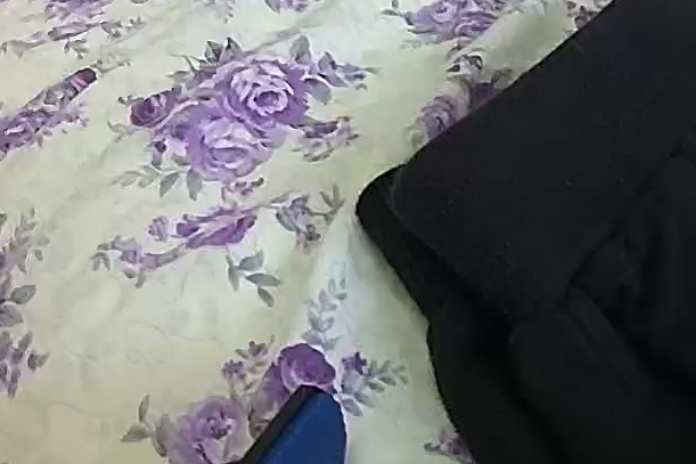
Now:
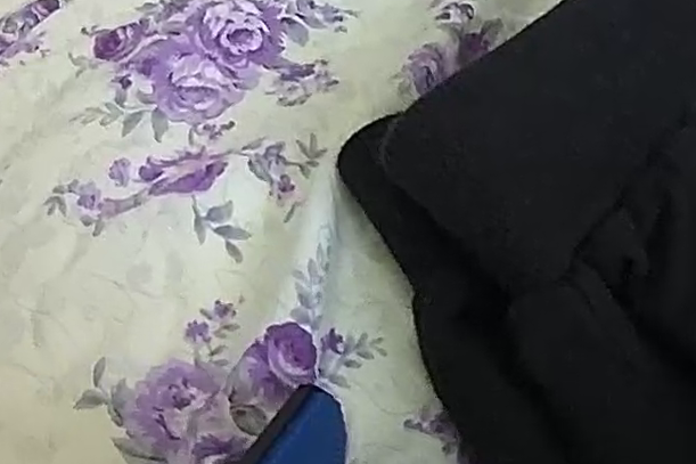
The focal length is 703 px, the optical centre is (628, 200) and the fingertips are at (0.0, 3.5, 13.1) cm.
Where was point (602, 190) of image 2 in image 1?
[596, 222]
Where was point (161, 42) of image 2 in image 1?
[192, 108]
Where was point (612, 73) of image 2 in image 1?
[606, 112]
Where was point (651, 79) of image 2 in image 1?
[644, 115]
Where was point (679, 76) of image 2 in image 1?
[673, 110]
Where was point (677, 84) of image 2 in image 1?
[671, 118]
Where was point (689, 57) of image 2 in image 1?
[684, 90]
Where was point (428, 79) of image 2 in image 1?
[440, 127]
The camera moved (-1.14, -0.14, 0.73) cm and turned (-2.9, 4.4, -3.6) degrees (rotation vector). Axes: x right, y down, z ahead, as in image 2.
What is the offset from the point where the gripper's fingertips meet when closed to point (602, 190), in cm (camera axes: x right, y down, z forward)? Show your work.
Same point in image 1: (596, 222)
Lens distortion: small
Corrected for the turn = (596, 222) rotated by (2.9, -4.4, 3.6) degrees = (541, 183)
Parallax in x = 541 - 602 = -61 px
Pixels from centre = 541 - 628 = -87 px
Depth = (focal length · move right - pixels from centre · move ahead) / parallax = (703 · (-1.14) - (-87) · 0.73) / (-61) = (-801.42 - (-63.51)) / (-61) = -737.91 / (-61) = 12.1 cm
Right of the camera = (x - centre x) · depth / focal length = (602 - 628) · 12.1 / 703 = -0.4 cm
Down from the camera = (y - centre y) · depth / focal length = (190 - 200) · 12.1 / 703 = -0.2 cm
Offset = (right, down, depth) - fingertips = (-0.4, -0.2, 12.1) - (0.0, 3.5, 13.1) = (-0.4, -3.7, -1.0) cm
Between the fingers? no
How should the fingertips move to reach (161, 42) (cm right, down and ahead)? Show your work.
Same point in image 1: (192, 108)
Lens distortion: too large to triangulate
Depth by eye ≈ 14.8 cm
Right of the camera ≈ -12.0 cm
Down from the camera ≈ -4.0 cm
Offset = (right, down, depth) - fingertips = (-12.0, -4.0, 14.8) - (0.0, 3.5, 13.1) = (-12.0, -7.5, 1.7) cm
Between the fingers? no
